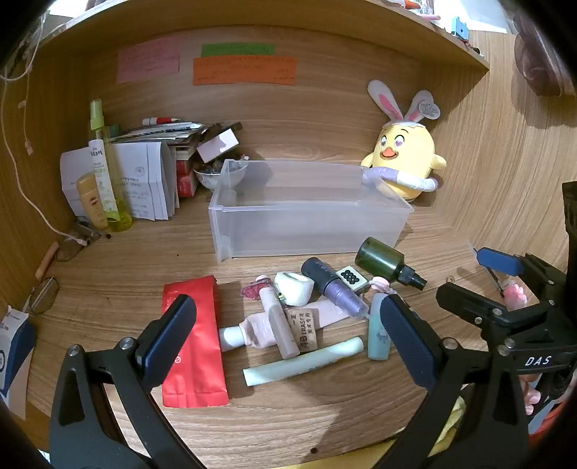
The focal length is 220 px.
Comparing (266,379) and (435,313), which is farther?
(435,313)

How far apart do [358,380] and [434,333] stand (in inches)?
5.08

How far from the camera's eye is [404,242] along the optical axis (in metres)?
0.329

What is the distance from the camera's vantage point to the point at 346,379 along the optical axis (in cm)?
15.9

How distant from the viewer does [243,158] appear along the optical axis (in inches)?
16.23

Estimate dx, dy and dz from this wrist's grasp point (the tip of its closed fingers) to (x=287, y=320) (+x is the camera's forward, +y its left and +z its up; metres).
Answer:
(0.054, 0.001, -0.042)

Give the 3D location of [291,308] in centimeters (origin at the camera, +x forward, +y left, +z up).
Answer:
(19.7, -0.3, -7.0)

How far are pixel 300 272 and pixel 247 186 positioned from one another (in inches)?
7.59

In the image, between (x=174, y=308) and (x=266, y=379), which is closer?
(x=174, y=308)

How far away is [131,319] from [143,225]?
18.5cm

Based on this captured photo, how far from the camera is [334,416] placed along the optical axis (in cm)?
13.0

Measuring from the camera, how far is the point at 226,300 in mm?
223

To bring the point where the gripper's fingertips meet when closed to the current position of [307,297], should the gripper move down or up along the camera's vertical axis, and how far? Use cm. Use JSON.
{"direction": "down", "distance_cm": 2.7}

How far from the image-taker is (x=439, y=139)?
0.388 m

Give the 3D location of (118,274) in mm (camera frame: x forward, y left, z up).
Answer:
(228, 225, -54)

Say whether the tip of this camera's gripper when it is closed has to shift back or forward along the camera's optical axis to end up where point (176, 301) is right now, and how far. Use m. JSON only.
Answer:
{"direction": "back", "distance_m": 0.038}

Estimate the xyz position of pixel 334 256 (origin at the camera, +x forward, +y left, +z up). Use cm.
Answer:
(29.5, -6.3, -3.1)

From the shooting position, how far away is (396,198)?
0.984ft

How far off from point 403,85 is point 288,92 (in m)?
0.296

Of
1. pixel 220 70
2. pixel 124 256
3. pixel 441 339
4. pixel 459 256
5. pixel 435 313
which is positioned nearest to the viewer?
pixel 441 339

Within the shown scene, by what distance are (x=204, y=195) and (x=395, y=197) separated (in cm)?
34.1

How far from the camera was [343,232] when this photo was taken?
274 millimetres

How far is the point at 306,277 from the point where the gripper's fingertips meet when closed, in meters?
0.099

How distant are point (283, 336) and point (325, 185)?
0.300 meters

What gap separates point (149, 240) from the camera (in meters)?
0.287

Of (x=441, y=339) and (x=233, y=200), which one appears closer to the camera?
(x=441, y=339)

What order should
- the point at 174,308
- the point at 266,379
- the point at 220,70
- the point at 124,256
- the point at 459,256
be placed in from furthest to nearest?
the point at 220,70 → the point at 459,256 → the point at 124,256 → the point at 266,379 → the point at 174,308
